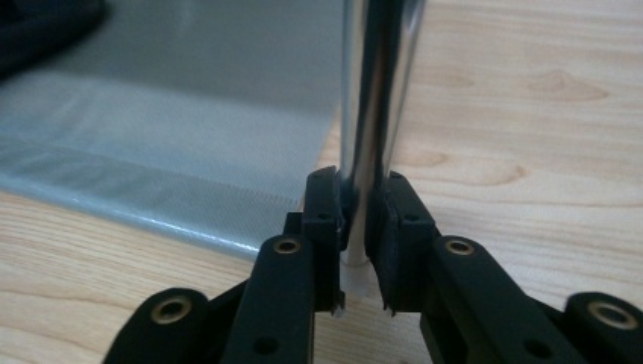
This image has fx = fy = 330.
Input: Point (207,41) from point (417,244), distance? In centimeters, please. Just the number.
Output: 20.0
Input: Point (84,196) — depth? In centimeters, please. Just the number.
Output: 14.6
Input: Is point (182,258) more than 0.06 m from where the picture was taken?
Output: yes
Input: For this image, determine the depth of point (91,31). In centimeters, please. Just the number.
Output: 22.9
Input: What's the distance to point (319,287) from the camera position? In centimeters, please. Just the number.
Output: 7.7
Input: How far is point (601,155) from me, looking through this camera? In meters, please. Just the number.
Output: 0.153
